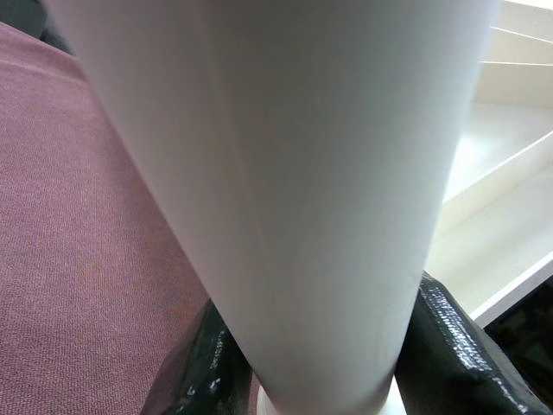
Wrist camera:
Do you think the surface at (140, 334) or the surface at (52, 215) is closer to the camera?
Answer: surface at (140, 334)
How much is the distance from the surface at (355, 218) to the surface at (57, 287) (centimetres)?
Answer: 22.0
The surface at (355, 218) is how far from the camera (centimetres)?
Answer: 4.4
Would you say the surface at (57, 287) is behind the surface at (465, 328), depth-wise, from the camera's view? (Y/N)
Answer: Y
How far away from the viewer does the surface at (87, 205) sit (centimetres)?
Answer: 26.7
